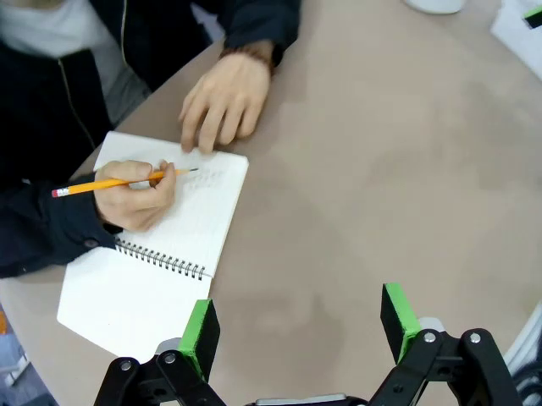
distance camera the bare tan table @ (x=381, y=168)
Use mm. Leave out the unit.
340
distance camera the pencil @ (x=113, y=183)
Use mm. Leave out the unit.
289
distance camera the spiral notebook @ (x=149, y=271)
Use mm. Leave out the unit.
341
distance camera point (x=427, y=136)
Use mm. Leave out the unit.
342
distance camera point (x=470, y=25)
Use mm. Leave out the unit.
370
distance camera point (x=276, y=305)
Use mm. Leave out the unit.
323
